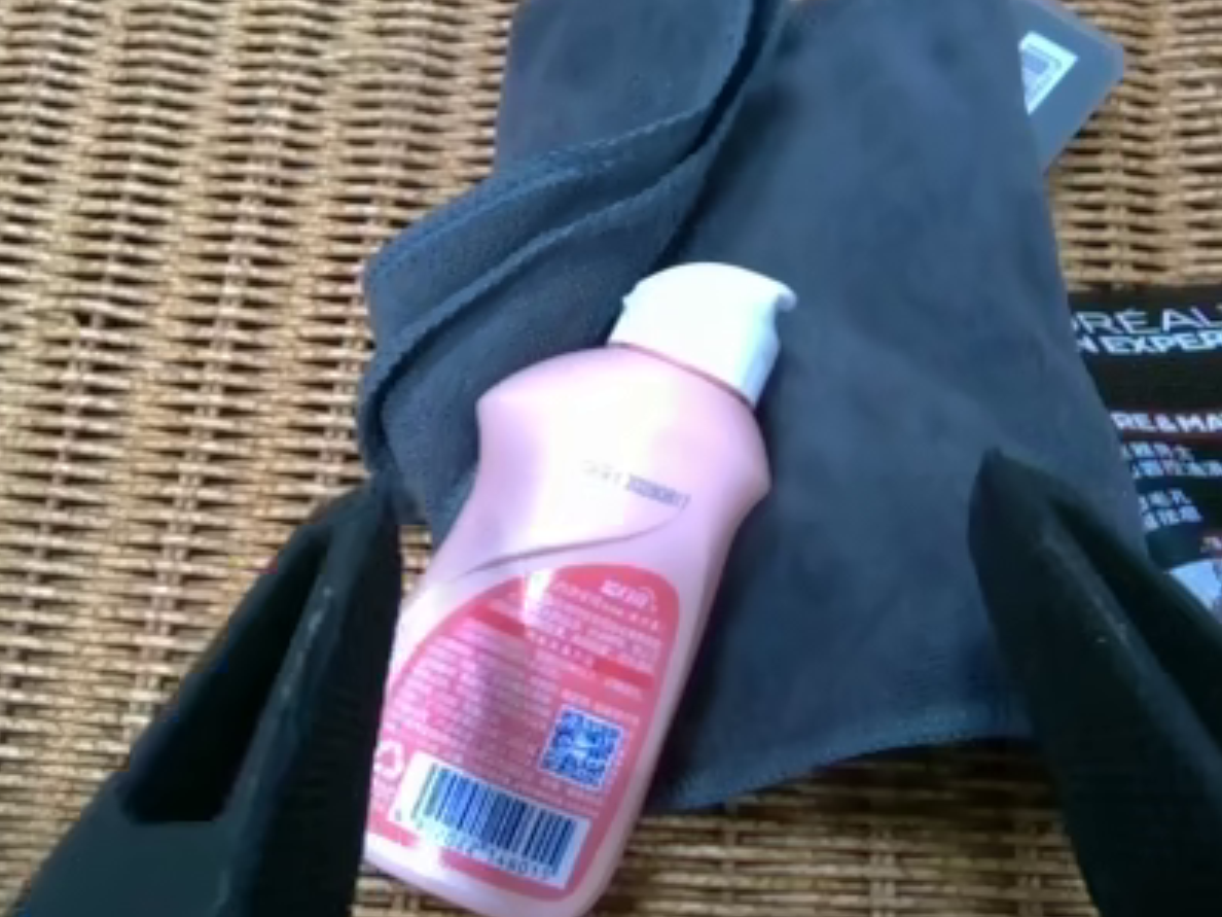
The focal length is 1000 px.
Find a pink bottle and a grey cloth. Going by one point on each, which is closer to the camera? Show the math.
Pink bottle: at (575, 677), depth ≈ 15.9 cm
Grey cloth: at (874, 446), depth ≈ 17.9 cm
Depths: 15.9 < 17.9
Closer: pink bottle
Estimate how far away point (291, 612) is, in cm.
10.8
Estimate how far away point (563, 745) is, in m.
0.158
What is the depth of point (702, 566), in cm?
16.4
